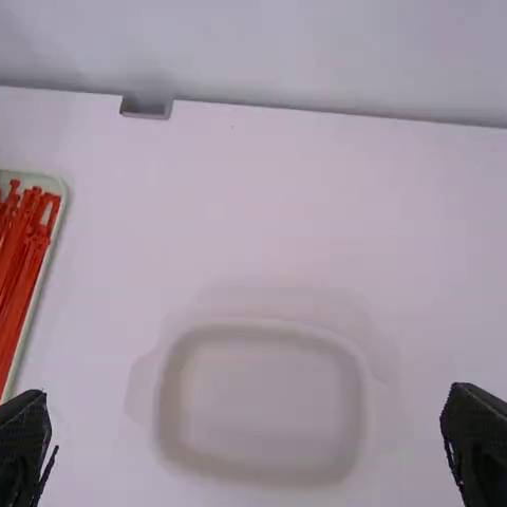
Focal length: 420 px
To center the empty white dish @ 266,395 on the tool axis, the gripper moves 1.8 cm right and 22.1 cm down.
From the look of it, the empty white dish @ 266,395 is 39.9 cm from the camera.
